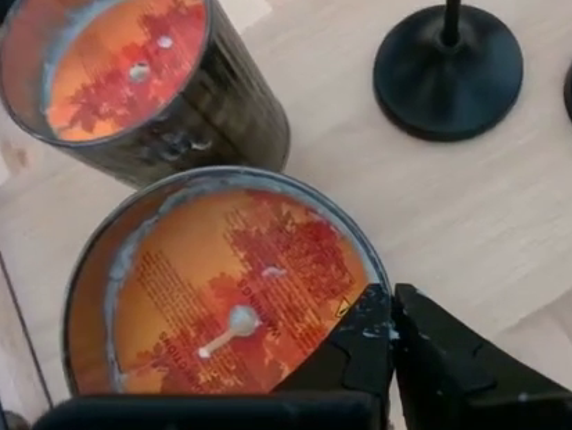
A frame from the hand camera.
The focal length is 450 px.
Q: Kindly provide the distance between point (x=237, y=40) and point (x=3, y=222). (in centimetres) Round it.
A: approx. 17 cm
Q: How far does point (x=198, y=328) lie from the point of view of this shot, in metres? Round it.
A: approx. 0.13 m
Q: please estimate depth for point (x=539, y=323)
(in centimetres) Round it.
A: approx. 30 cm
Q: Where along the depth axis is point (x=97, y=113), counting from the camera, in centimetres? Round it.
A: approx. 16 cm
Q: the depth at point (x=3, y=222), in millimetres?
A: approx. 255 mm
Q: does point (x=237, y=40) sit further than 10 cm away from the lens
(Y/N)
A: Y
